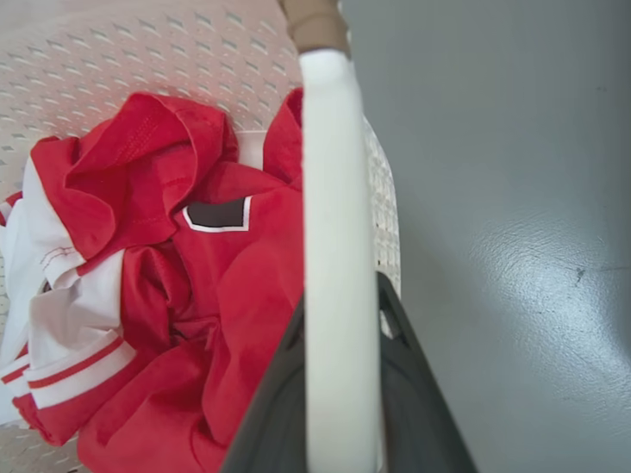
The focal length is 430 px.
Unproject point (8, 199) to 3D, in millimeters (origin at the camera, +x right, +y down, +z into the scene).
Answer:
(-183, -22, 253)

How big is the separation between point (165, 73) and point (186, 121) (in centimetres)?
2.8

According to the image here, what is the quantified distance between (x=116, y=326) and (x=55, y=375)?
0.108 ft

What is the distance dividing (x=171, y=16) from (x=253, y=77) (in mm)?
41

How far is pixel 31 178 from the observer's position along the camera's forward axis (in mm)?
230

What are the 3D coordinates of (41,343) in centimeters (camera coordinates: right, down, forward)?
(-12.5, 4.9, 19.2)

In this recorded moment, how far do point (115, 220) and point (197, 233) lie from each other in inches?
1.78

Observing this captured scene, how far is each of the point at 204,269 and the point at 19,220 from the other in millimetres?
115

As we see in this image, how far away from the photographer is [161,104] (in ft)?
0.681

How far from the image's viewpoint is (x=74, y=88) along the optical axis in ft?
0.734

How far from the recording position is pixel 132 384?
0.191 metres

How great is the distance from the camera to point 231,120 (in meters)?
0.229

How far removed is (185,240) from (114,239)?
0.130 feet

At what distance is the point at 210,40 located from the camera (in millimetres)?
182

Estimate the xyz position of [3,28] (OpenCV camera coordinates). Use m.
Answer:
(-0.136, -0.090, 0.184)

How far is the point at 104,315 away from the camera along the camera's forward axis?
0.685 feet

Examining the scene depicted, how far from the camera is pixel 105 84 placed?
22.1cm

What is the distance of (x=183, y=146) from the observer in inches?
8.87
